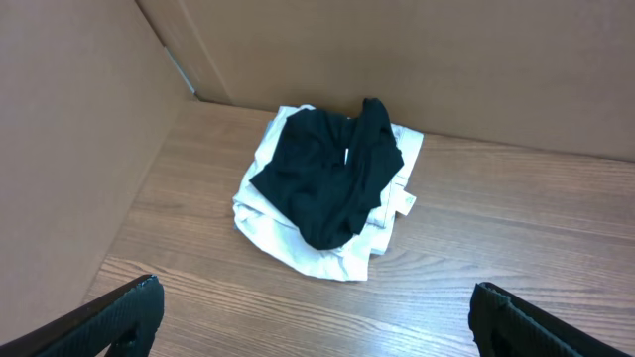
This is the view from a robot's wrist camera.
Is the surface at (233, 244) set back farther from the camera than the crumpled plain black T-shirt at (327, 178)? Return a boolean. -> true
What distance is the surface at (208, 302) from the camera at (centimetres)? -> It's roughly 55.0 cm from the lens.
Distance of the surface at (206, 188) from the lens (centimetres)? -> 65.3 cm, roughly.
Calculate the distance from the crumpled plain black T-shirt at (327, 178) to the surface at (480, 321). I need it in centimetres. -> Around 41.1 cm, point to point.
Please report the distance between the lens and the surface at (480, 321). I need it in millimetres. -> I'd estimate 90 mm.
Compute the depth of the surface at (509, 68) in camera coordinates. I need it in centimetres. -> Looks like 47.0 cm.
